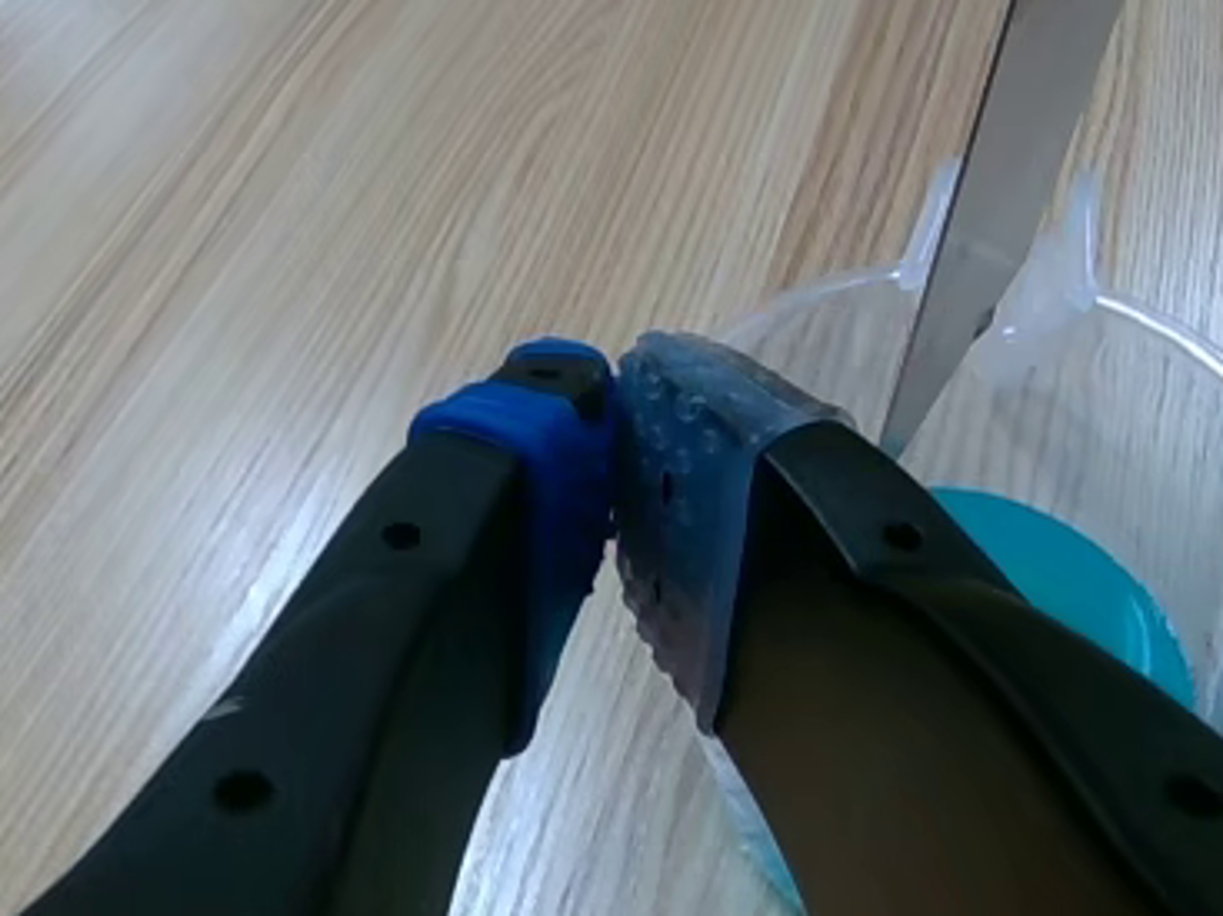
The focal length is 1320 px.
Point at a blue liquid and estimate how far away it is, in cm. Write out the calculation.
Position in the image: (1058, 571)
Edge pixels: (935, 490), (1180, 651)
Size in the image = sqrt((1180 - 935)^2 + (651 - 490)^2) = 293 px
Actual size: about 4.9 cm
Depth = focal length * actual size / size in the image = 1320 * 4.9 / 293 = 22.1 cm
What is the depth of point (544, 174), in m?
0.377
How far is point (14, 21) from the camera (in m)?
0.497
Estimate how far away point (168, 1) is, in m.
0.483
